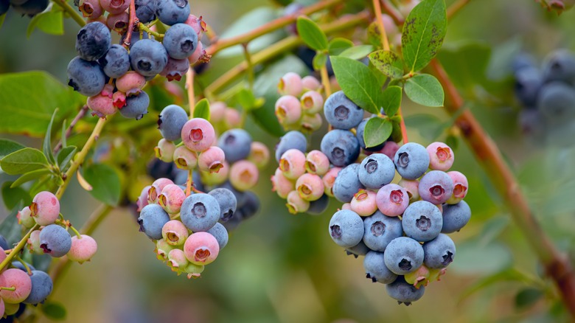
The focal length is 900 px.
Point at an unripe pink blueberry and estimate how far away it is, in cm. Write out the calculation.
Pixel: (201, 248)
Endpoints: (183, 248), (219, 248)
Size in the image = 219 − 183 = 36 px
True size ≈ 1.3 cm
Distance = focal length × true size ÷ size in the image = 900 × 1.3 ÷ 36 = 32.5 cm
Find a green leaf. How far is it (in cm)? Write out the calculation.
Pixel: (357, 83)
Endpoints: (335, 56), (379, 112)
Size in the image = √((379 − 335)² + (112 − 56)²) = 71 px
True size ≈ 2.7 cm
Distance = focal length × true size ÷ size in the image = 900 × 2.7 ÷ 71 = 34.2 cm
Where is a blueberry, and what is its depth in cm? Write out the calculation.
Pixel: (380, 231)
Endpoints: (363, 242), (399, 218)
Size in the image = √((399 − 363)² + (242 − 218)²) = 43 px
True size ≈ 1.5 cm
Distance = focal length × true size ÷ size in the image = 900 × 1.5 ÷ 43 = 31.4 cm
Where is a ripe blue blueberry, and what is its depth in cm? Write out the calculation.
Pixel: (342, 111)
Endpoints: (326, 99), (358, 124)
Size in the image = √((358 − 326)² + (124 − 99)²) = 41 px
True size ≈ 1.5 cm
Distance = focal length × true size ÷ size in the image = 900 × 1.5 ÷ 41 = 32.9 cm
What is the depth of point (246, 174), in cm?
40.9
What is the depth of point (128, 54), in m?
0.32
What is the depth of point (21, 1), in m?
0.35
